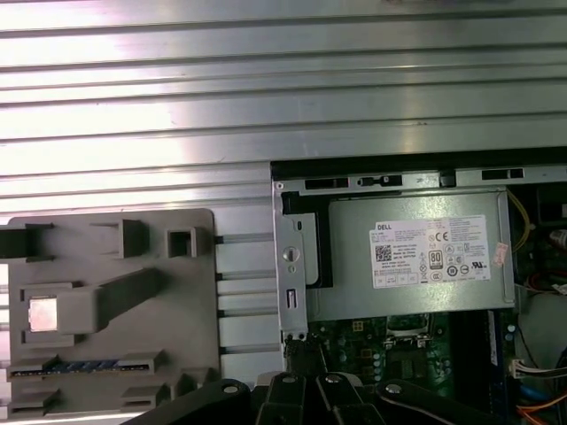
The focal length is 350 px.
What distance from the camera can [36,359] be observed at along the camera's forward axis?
14.06 inches

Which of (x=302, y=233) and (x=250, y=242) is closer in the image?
(x=302, y=233)

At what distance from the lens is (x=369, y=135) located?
15.36 inches

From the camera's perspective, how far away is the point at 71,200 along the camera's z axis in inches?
14.98

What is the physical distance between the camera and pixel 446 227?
227 millimetres

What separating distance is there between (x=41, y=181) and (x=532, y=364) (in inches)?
22.40

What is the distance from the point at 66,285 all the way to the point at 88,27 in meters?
0.284

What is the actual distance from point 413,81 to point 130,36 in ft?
1.054

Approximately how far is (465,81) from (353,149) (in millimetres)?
152

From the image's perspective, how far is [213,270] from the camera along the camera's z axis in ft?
1.231

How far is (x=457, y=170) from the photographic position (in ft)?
0.716

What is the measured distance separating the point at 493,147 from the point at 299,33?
254 millimetres

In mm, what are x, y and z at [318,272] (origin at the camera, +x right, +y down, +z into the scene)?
(21, 34, 214)

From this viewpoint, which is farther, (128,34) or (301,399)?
(128,34)

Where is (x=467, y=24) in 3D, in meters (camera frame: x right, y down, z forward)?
(0.210, -0.221, 0.397)

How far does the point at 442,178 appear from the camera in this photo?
0.218m

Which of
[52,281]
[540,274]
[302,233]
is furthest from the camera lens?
[52,281]

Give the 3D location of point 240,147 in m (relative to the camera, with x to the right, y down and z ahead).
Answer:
(-0.048, -0.077, 0.386)

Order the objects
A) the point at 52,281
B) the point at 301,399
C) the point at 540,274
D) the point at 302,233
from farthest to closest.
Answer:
1. the point at 52,281
2. the point at 540,274
3. the point at 302,233
4. the point at 301,399

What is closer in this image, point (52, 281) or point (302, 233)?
point (302, 233)

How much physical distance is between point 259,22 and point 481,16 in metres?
0.255

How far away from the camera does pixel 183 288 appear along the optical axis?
14.70 inches

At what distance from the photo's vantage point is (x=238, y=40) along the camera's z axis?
390 mm
